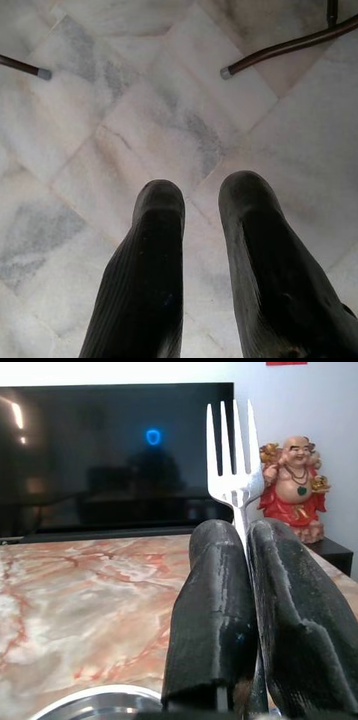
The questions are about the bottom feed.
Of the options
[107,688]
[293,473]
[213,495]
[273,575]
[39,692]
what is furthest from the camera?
[293,473]

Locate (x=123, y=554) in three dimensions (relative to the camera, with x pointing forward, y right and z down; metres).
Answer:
(0.798, -0.141, 0.037)

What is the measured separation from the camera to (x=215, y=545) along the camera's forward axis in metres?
0.079

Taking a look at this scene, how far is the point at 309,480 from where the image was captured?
1264 mm

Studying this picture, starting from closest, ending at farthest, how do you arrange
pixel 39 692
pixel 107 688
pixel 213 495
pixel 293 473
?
pixel 213 495, pixel 107 688, pixel 39 692, pixel 293 473

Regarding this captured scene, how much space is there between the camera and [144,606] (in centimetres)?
51.5

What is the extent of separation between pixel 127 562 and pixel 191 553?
0.656m

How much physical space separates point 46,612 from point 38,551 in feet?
1.334

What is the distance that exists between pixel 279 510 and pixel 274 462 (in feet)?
0.683

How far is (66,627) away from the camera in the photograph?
18.61 inches

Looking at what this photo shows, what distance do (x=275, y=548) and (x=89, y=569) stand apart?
0.675 m

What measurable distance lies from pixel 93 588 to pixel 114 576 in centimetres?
5.8

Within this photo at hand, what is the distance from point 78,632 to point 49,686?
4.25 inches

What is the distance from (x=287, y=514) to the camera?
1298mm

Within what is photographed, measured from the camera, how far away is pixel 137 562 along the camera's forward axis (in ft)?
2.382

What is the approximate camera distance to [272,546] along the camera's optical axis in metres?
0.076

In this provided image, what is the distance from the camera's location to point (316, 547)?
4.060ft

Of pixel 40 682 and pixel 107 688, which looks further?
pixel 40 682

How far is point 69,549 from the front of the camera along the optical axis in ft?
2.895

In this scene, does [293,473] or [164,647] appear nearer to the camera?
[164,647]

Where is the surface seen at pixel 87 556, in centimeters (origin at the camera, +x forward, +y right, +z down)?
(80.9, -23.8, 4.1)

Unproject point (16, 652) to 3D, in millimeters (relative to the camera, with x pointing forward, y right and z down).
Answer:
(421, -217, 150)
